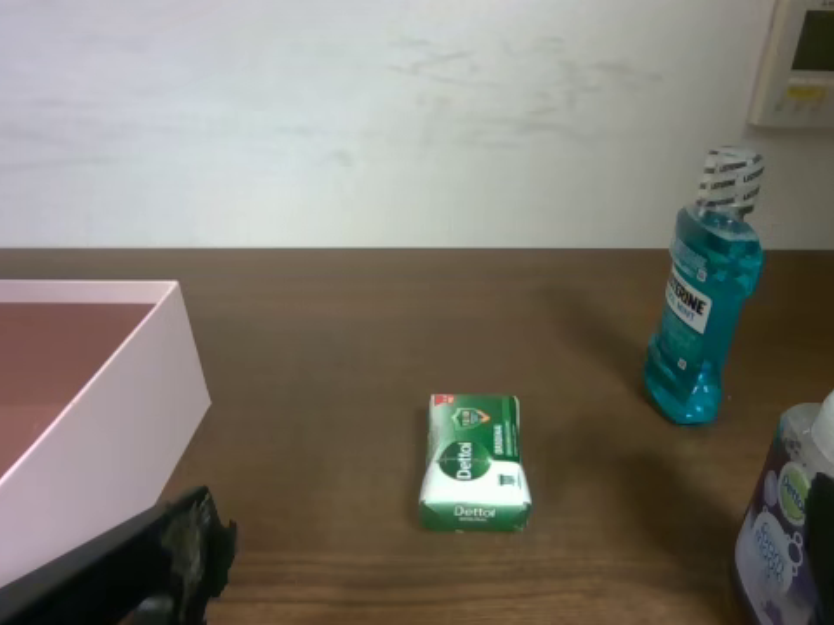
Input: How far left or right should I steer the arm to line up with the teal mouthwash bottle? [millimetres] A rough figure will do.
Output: Right 130 millimetres
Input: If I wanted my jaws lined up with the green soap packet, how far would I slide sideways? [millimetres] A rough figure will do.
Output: Left 9 millimetres
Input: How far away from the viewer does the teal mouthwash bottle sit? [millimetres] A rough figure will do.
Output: 328 millimetres
